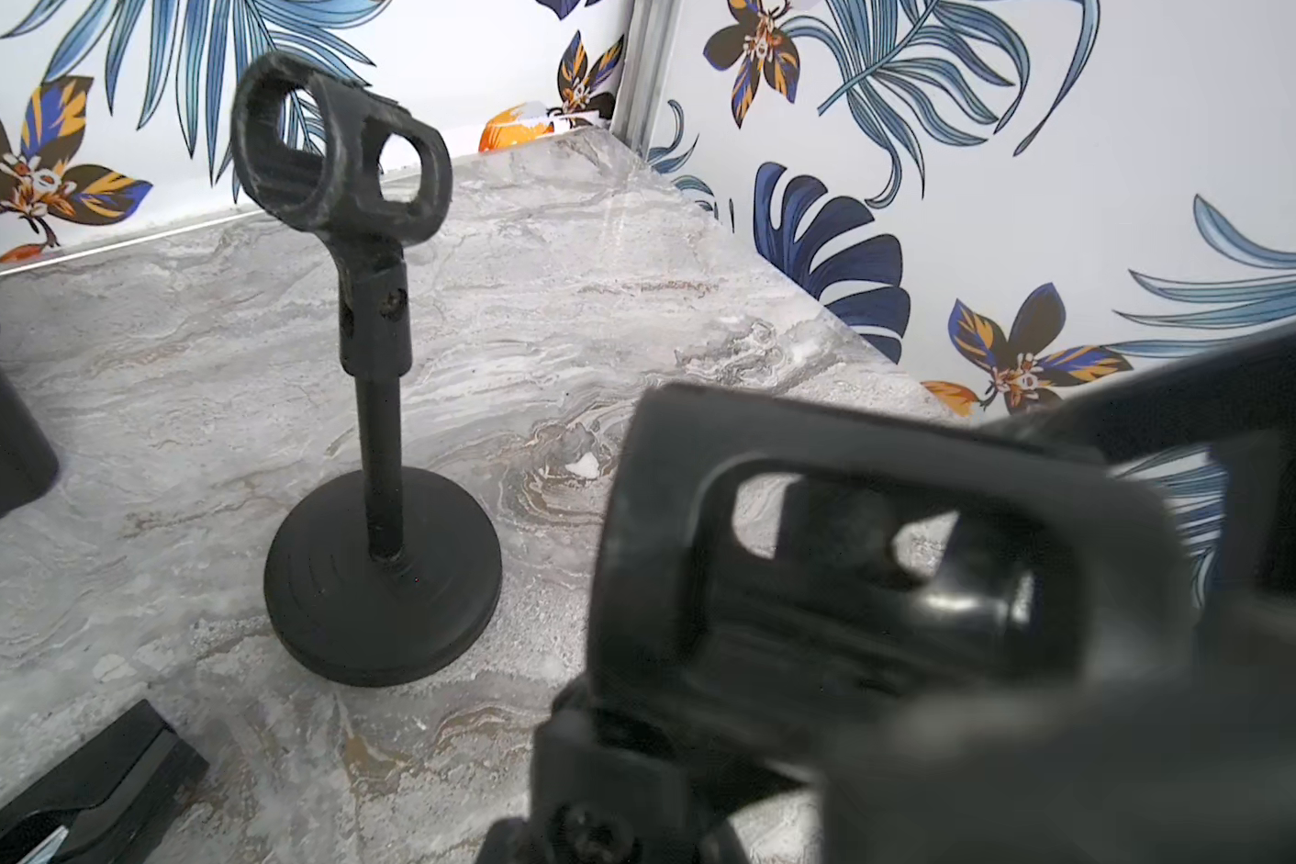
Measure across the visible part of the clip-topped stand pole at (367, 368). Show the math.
Actual size ≈ 22.4 cm
Edge pixels: (347, 82), (390, 683)
Size in pixels = √((390 - 347)² + (683 - 82)²) = 603 px
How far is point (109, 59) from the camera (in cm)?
36.9
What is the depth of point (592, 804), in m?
0.075
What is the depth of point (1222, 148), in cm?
36.7
